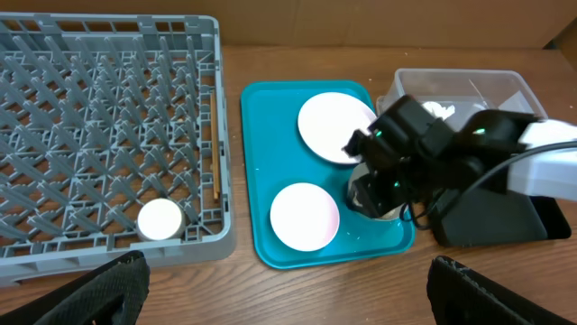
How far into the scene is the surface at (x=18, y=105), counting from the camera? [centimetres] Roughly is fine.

About 58 cm

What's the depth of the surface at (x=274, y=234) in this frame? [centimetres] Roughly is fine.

About 52 cm

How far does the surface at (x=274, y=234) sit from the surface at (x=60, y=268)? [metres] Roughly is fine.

About 0.32 m

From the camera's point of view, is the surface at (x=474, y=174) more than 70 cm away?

No

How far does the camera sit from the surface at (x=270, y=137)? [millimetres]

About 624 mm

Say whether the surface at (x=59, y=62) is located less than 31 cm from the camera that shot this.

No

